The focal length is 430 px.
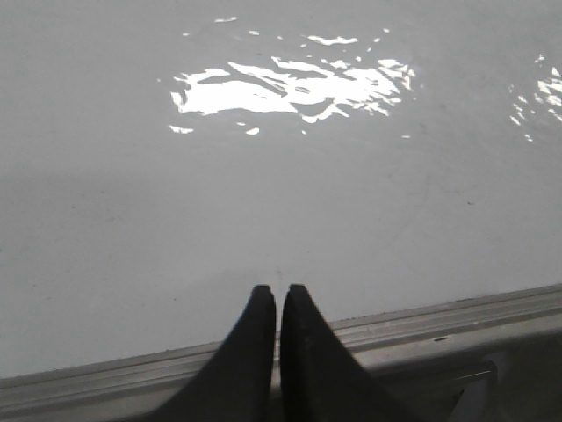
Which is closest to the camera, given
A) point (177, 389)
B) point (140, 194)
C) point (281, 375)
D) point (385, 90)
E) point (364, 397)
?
point (364, 397)

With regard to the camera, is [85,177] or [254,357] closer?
[254,357]

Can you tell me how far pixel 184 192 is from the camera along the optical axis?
0.561 feet

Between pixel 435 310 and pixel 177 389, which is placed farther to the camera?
pixel 435 310

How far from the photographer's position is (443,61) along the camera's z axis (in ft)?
0.68

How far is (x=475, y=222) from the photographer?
0.638ft

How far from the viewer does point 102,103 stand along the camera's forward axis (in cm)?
17.1

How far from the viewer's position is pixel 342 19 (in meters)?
0.20

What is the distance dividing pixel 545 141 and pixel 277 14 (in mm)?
141

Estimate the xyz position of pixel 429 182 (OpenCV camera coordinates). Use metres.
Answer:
(0.066, -0.005, 0.194)

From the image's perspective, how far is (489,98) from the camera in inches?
8.22

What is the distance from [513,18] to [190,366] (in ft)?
0.73

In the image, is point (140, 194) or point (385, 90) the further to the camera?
point (385, 90)

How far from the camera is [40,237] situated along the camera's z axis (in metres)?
0.16

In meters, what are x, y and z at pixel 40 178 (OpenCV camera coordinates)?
(-0.089, -0.005, 0.162)

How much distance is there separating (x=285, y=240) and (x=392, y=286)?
4.9cm

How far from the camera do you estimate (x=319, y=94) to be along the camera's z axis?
19.2 centimetres

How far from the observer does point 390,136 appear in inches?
7.66

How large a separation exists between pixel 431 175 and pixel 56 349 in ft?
0.54

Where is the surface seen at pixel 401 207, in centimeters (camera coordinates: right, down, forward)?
(5.2, 0.6, 18.9)

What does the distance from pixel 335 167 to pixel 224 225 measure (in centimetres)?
5.4

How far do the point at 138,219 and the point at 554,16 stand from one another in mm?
230

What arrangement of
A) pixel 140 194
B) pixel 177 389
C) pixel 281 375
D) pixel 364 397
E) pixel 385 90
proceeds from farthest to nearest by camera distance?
1. pixel 385 90
2. pixel 140 194
3. pixel 177 389
4. pixel 281 375
5. pixel 364 397
